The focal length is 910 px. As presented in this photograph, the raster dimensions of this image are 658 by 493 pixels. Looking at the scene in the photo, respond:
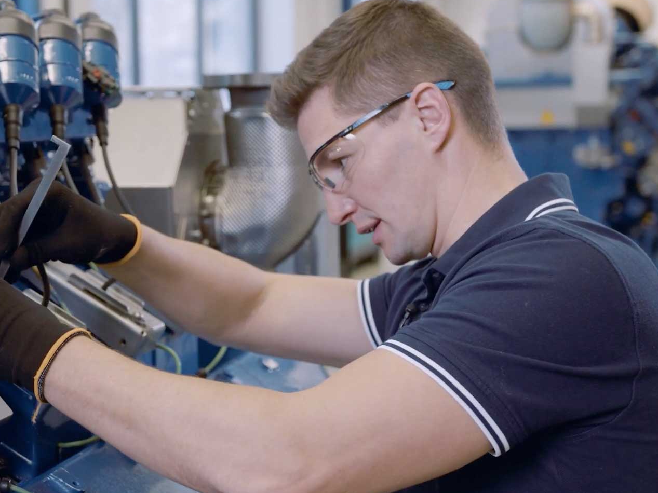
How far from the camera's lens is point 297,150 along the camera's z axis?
2010 mm

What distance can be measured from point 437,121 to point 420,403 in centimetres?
38

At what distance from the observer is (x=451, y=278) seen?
1.08 metres

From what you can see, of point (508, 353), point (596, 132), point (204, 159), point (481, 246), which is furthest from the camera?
point (596, 132)

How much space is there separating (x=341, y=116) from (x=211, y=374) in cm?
77

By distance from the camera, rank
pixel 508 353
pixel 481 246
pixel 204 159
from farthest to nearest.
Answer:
pixel 204 159 > pixel 481 246 > pixel 508 353

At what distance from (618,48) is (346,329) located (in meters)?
4.52

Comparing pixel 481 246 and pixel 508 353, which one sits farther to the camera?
pixel 481 246

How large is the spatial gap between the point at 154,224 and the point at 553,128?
3.36 meters

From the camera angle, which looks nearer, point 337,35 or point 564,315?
point 564,315

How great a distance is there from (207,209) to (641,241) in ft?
12.6

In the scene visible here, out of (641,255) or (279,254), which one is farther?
(279,254)

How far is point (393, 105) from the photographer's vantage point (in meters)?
1.10

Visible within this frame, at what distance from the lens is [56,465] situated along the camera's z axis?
1167 mm

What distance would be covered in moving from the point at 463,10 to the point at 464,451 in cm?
1018

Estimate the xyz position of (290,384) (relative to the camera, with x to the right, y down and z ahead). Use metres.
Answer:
(-0.08, 0.28, 1.80)

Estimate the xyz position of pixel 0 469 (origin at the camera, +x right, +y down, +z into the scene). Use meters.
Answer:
(-0.43, 0.30, 1.17)

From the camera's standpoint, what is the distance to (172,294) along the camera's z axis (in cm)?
143

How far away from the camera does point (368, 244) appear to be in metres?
6.14

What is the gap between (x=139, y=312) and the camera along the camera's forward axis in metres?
1.34

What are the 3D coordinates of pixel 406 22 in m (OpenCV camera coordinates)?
(0.10, -0.28, 1.14)

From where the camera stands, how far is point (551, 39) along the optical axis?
488 centimetres

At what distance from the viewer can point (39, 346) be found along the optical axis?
3.00 ft
